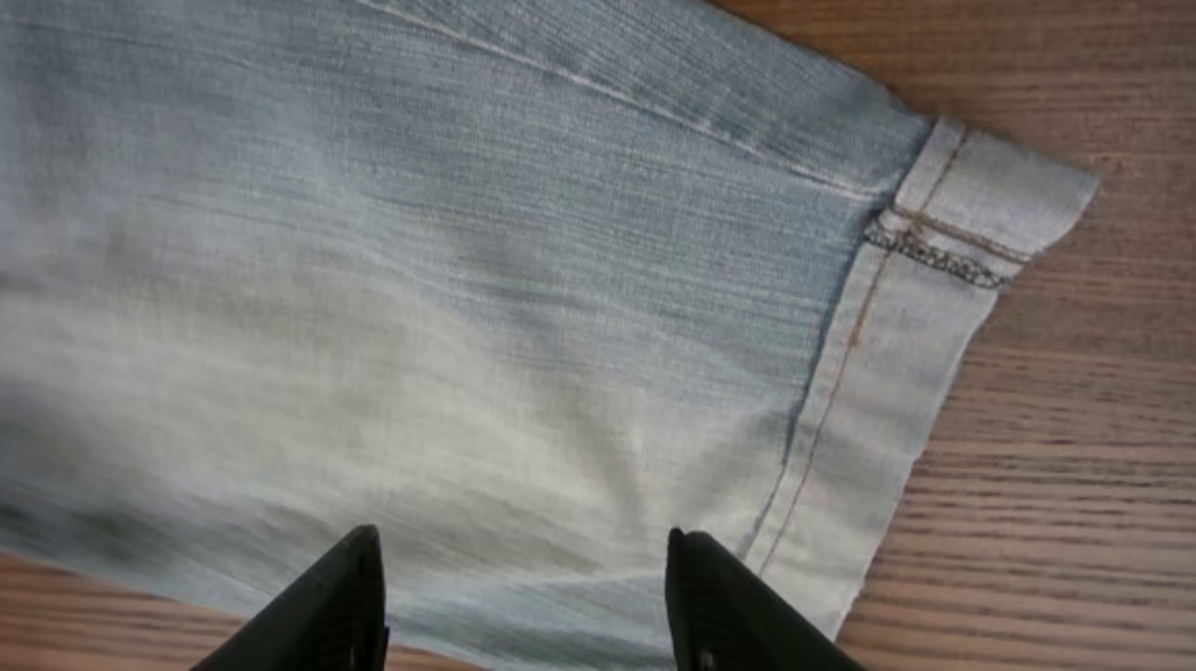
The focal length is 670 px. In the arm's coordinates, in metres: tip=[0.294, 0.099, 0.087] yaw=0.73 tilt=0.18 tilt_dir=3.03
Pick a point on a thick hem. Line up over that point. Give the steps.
Thick hem: pixel (961, 205)
Where the gripper would land: (585, 335)
Gap right in the image ≈ 0.093 m
Gap up in the image ≈ 0.039 m
Image right, in the arm's axes = (cos(yaw), sin(yaw)) = (cos(0.73), sin(0.73)) = (0.745, 0.667)
Image up, in the arm's axes = (-sin(yaw), cos(yaw)) = (-0.667, 0.745)
Move = gap right × image right + gap up × image up = 0.093 × (0.745, 0.667) + 0.039 × (-0.667, 0.745) = (0.043, 0.091) m
Goal = tip + move = (0.294, 0.099) + (0.043, 0.091) = (0.337, 0.190) m
Length of the move = √(0.043² + 0.091²) = 0.101 m
Lined up already (within 0.02 m)? 0.101 ≥ 0.02, so no
